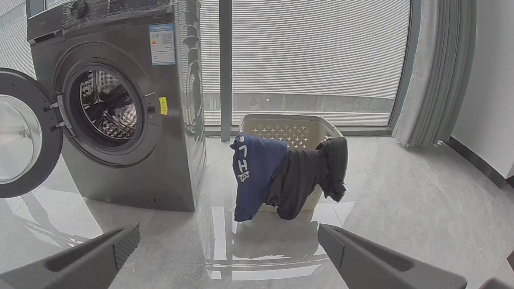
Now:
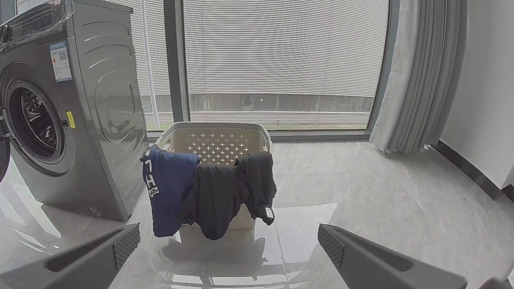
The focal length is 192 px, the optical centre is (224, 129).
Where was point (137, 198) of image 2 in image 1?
[200, 189]
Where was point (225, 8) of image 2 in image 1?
[272, 10]
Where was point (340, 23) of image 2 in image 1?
[369, 29]
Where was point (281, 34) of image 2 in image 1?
[320, 37]
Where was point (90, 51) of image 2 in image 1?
[184, 38]
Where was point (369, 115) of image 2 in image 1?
[388, 113]
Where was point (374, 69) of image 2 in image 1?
[396, 71]
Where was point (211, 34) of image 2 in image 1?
[257, 33]
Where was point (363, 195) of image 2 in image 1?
[394, 181]
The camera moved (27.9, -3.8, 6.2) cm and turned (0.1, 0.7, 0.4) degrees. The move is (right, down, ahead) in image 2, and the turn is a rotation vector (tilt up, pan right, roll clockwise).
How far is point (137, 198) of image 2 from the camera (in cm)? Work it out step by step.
In image 1: (200, 189)
Lens distortion: too large to triangulate
Depth ≈ 81.4 cm
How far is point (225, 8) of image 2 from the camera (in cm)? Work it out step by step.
In image 1: (272, 10)
Lens distortion: too large to triangulate
Depth ≈ 103.6 cm
